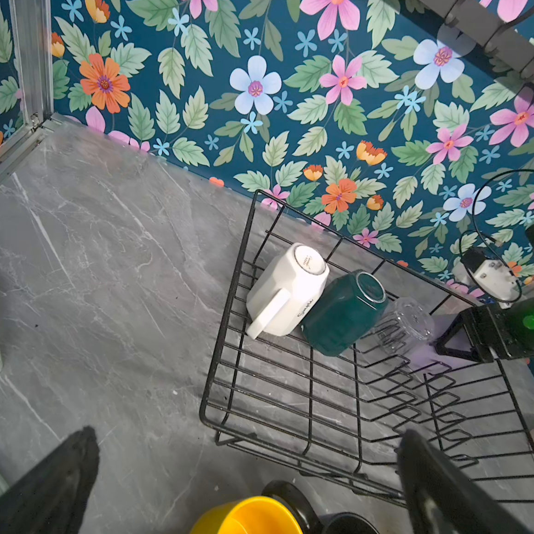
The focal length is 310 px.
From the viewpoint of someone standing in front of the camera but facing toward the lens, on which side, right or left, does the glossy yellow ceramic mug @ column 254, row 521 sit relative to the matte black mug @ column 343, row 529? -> right
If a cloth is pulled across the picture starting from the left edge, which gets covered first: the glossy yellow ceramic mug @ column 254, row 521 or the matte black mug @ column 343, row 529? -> the glossy yellow ceramic mug
